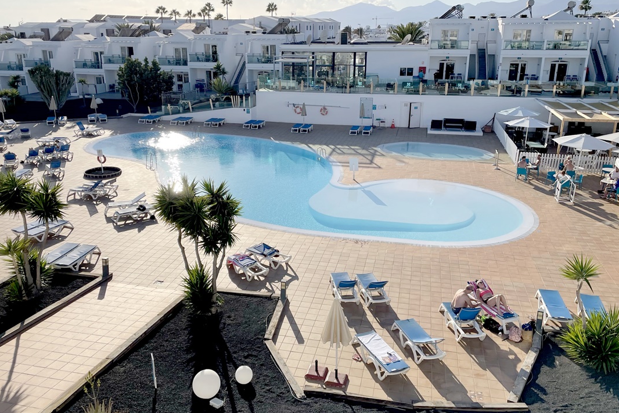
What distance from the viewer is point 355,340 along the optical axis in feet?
29.3

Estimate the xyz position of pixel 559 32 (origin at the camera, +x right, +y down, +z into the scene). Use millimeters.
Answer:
(16455, -11477, 31981)

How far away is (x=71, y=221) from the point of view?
14955 millimetres

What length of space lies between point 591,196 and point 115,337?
15661 mm

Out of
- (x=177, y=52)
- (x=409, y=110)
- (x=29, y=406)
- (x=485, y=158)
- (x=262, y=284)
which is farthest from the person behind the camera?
(x=177, y=52)

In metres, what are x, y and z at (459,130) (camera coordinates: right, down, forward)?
(8.28, -4.20, 26.81)

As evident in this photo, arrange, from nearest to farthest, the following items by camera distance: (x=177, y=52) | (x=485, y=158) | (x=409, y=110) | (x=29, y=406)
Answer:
1. (x=29, y=406)
2. (x=485, y=158)
3. (x=409, y=110)
4. (x=177, y=52)

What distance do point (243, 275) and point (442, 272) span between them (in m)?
4.77

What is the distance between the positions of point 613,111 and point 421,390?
737 inches

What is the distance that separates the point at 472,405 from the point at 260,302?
4.59 meters

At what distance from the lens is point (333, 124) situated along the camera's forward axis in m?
28.9

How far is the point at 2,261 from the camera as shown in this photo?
39.6 feet

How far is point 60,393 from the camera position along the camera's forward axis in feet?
24.8

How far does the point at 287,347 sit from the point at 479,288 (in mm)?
4217

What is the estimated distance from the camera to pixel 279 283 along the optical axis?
1120cm

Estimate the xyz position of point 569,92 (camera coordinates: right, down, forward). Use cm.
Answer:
(1356, -595, 2542)

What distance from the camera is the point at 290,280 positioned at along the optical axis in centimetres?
1131

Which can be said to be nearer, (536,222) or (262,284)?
(262,284)

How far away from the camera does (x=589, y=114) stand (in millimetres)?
20186

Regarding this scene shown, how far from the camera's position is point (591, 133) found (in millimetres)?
22691

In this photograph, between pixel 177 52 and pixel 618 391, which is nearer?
pixel 618 391

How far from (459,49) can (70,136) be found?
23628 mm

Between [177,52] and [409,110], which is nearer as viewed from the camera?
[409,110]
